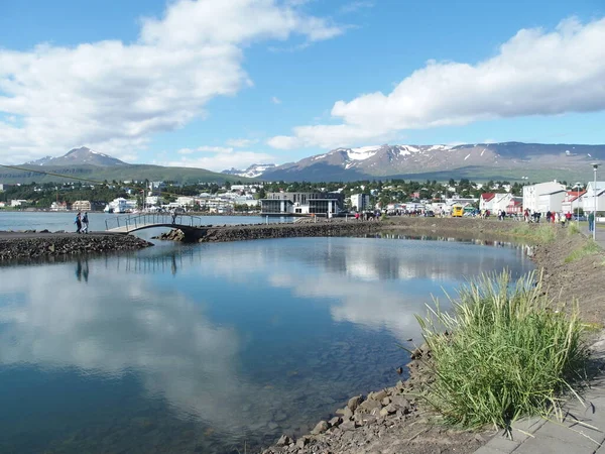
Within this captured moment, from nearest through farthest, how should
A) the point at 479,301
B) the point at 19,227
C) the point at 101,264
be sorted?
the point at 479,301 < the point at 101,264 < the point at 19,227

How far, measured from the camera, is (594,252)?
19.3 metres

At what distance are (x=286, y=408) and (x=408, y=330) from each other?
563cm

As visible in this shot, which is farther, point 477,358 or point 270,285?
point 270,285

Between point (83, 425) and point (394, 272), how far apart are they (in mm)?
17913

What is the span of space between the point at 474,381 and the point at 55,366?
29.3 ft

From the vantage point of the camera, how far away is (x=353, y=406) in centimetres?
763

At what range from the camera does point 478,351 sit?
5.34 m

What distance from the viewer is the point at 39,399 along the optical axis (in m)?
8.59

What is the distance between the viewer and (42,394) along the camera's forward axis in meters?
8.76

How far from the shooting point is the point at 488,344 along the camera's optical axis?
5.34m

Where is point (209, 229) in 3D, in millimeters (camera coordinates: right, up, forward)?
(-8658, -234, 43344)

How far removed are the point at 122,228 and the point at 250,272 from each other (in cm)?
1710

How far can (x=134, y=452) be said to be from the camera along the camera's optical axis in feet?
22.0

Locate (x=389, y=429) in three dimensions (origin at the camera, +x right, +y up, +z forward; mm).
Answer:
(1153, -2672, 6172)

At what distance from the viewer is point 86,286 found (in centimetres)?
1962

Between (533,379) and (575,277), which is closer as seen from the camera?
(533,379)

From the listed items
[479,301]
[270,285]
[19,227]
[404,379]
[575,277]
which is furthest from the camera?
[19,227]

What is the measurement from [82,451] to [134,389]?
209cm

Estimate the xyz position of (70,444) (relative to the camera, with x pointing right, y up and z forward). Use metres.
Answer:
(-3.48, -3.26, 7.00)

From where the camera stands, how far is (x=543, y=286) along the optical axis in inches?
667

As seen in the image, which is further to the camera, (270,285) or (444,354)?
(270,285)

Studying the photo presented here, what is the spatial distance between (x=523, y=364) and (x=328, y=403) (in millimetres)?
3910
